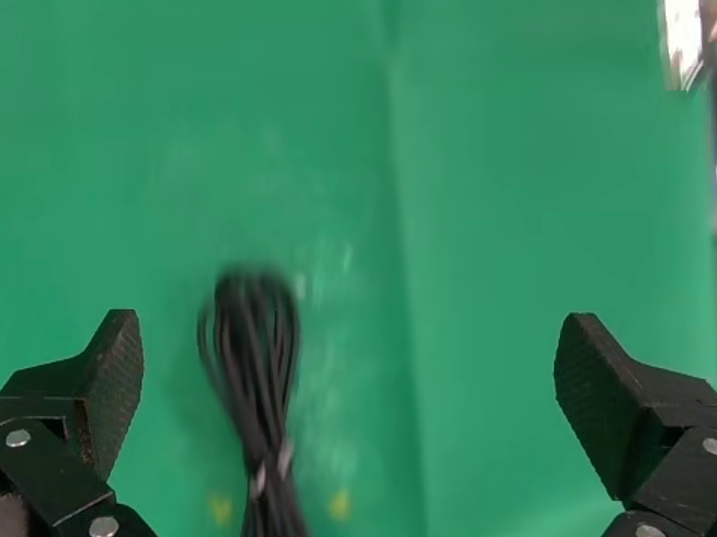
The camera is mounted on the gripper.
Is the point at [331, 462] out past 20 inches from the camera? (yes/no) No.
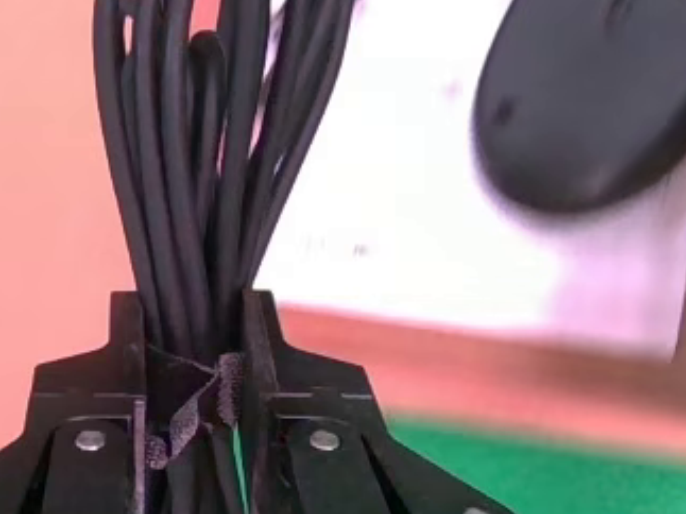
Is the point at [62, 468] out past 8 inches from the camera? (yes/no) No.
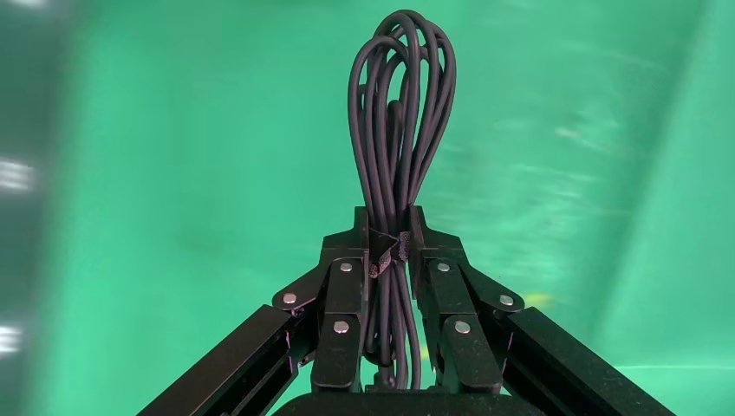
Is the point at [152, 56] out past 20 inches from the camera? (yes/no) No.
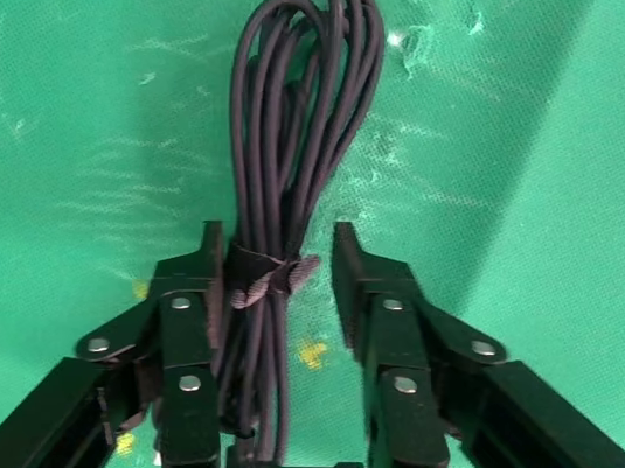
Is the point at [81, 193] out past 3 inches from the camera? (yes/no) Yes.
